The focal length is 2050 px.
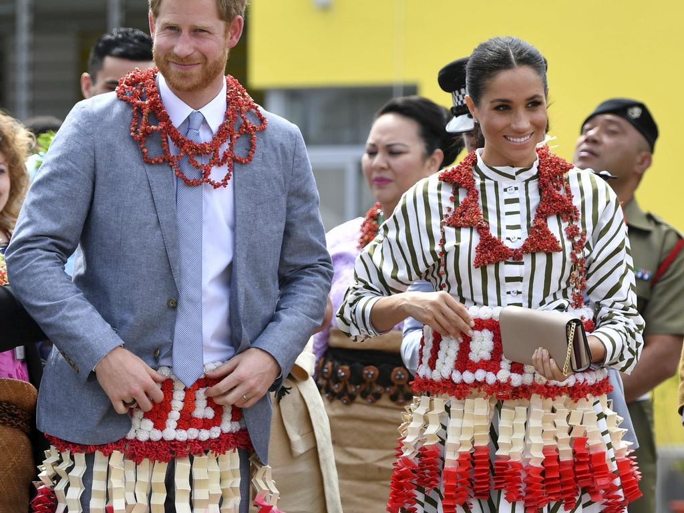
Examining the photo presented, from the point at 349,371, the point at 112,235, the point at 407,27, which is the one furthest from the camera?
the point at 407,27

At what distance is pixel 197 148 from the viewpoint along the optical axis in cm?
582

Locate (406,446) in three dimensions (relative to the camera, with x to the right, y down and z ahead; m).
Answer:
(0.19, 0.57, 6.18)

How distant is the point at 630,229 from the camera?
9.64 m

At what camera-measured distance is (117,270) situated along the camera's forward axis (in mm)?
5613

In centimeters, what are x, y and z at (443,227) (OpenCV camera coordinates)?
(31, -9, 617)

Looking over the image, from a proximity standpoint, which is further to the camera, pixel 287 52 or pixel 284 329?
pixel 287 52

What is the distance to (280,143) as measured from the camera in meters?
6.14

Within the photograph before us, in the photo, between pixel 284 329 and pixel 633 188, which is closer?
pixel 284 329

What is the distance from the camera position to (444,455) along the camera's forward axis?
6016 millimetres

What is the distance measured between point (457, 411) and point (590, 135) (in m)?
4.36

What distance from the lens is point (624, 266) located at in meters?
6.15

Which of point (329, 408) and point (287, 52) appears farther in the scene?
point (287, 52)

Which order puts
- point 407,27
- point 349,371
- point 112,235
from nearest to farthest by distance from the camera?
point 112,235, point 349,371, point 407,27

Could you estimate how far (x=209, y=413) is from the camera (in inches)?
225

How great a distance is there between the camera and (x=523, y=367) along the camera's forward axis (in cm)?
592

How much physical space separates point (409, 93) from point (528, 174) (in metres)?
14.0

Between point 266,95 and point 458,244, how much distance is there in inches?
585

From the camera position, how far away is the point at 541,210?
606cm

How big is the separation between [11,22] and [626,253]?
22.7 m

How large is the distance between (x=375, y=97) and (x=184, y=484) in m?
15.0

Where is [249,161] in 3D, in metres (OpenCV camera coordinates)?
(-0.27, -0.27, 5.95)

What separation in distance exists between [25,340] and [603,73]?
13216 mm
